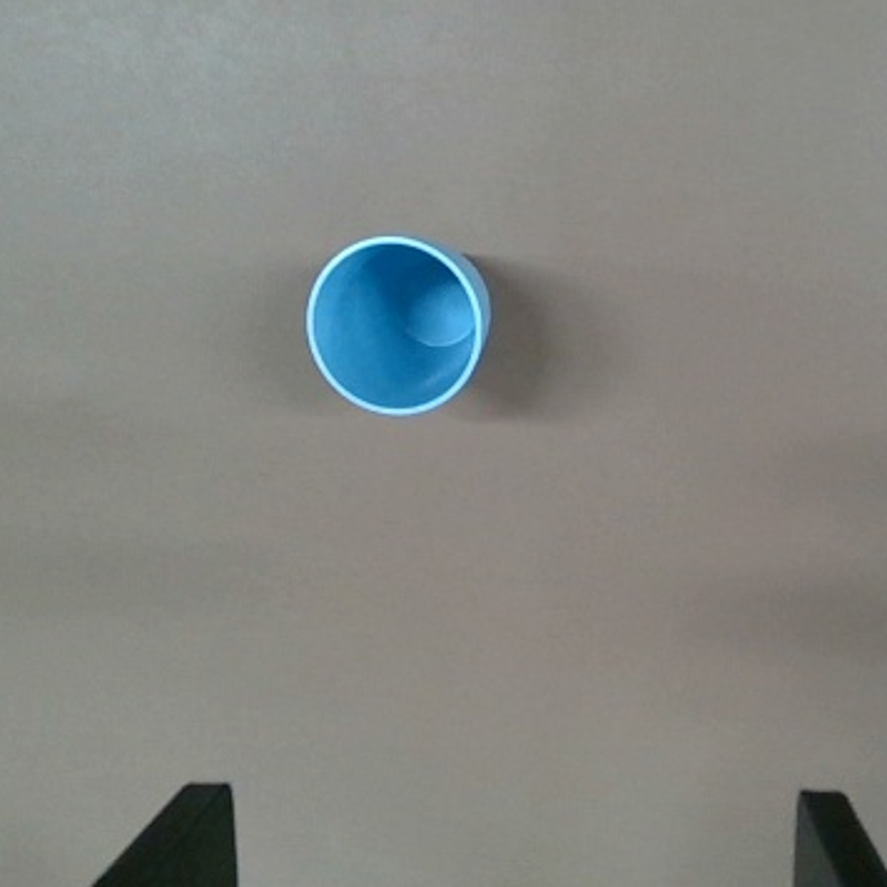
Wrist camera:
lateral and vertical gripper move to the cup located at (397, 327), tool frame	left by 3.5 in, up by 3.5 in
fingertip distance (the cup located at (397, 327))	15.4 in
